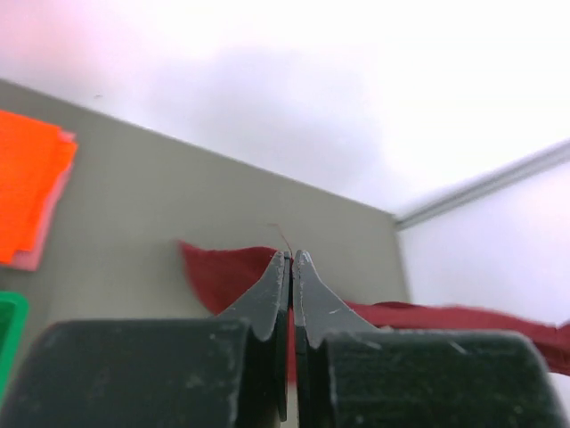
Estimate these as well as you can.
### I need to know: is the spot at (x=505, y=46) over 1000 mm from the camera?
no

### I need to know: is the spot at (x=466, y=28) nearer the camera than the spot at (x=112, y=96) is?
yes

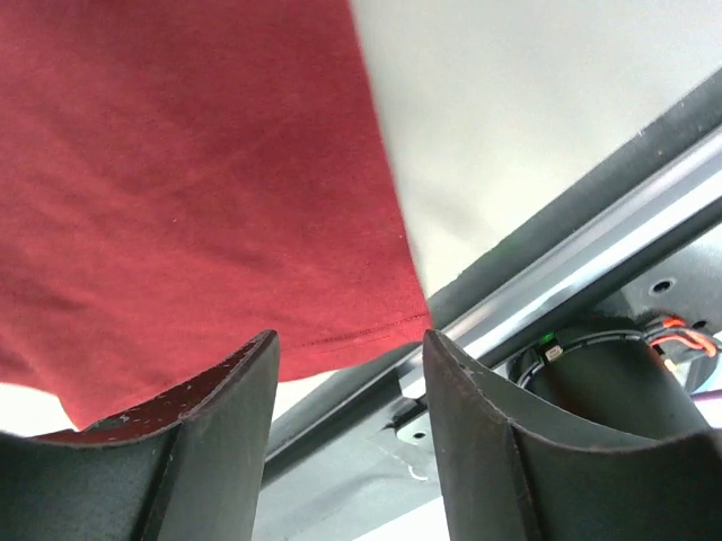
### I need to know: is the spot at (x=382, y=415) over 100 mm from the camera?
yes

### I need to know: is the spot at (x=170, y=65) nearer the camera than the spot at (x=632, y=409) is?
yes

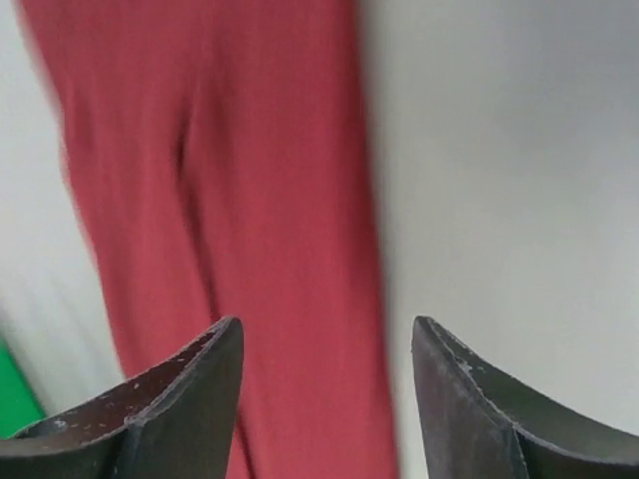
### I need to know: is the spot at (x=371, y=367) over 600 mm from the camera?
no

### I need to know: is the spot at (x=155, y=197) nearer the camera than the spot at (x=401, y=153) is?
no

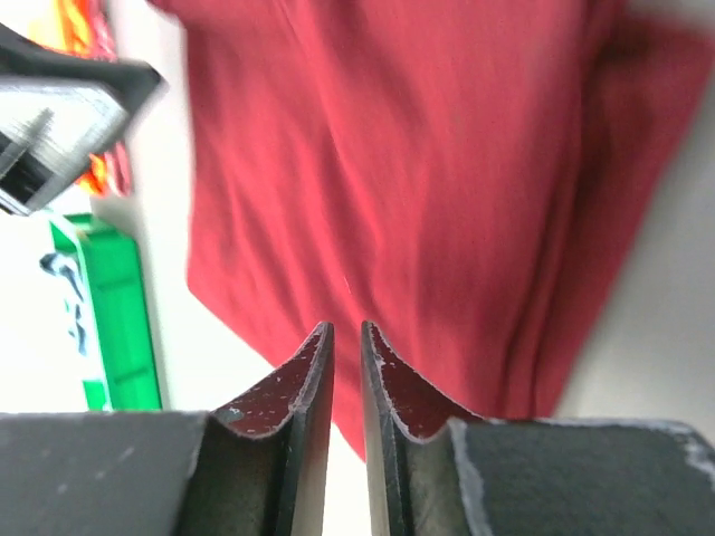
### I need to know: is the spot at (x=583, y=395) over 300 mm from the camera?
no

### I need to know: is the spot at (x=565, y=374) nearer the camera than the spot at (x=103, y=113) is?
yes

